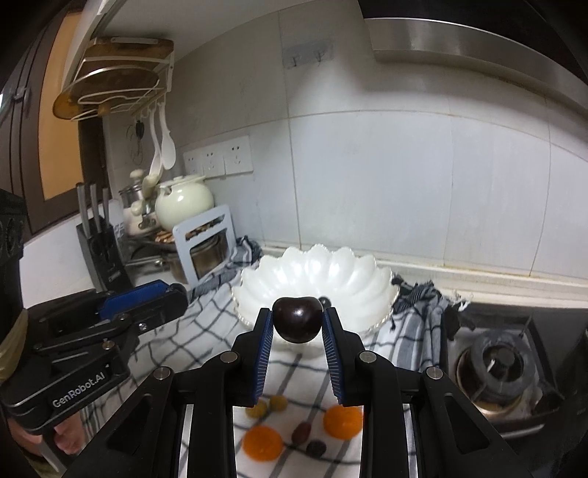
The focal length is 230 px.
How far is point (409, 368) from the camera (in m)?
0.256
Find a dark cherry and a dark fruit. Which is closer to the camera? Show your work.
Dark cherry: pixel (297, 316), depth ≈ 11.6 cm
Dark fruit: pixel (315, 447), depth ≈ 17.7 cm
Compare the depths: 11.6 < 17.7
Answer: dark cherry
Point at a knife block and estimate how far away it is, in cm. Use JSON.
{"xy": [105, 266], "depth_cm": 43.0}
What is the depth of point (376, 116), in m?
0.352
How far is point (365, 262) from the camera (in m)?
0.444
